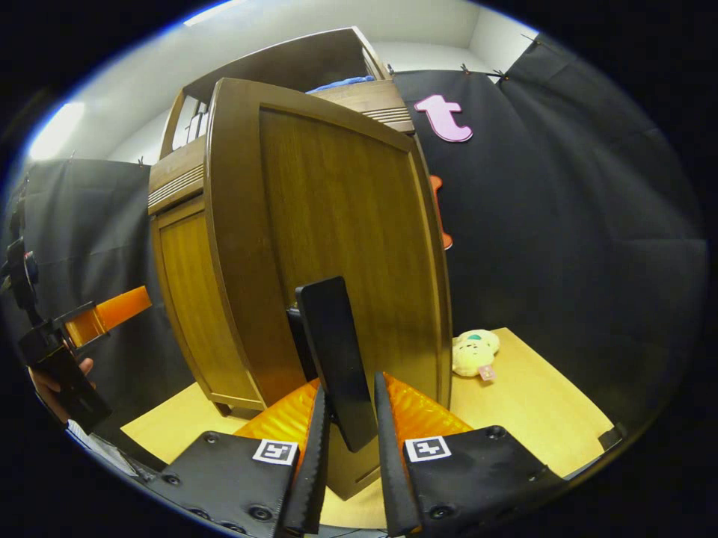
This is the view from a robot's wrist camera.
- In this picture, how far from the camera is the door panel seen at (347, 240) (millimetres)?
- 182 millimetres
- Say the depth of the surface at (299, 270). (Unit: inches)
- 5.8 inches
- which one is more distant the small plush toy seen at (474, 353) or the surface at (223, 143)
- the small plush toy seen at (474, 353)
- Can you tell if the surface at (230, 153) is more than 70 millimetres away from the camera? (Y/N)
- Y
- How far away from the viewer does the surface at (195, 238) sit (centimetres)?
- 33.0 centimetres
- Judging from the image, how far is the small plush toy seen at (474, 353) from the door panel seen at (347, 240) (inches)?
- 21.5 inches
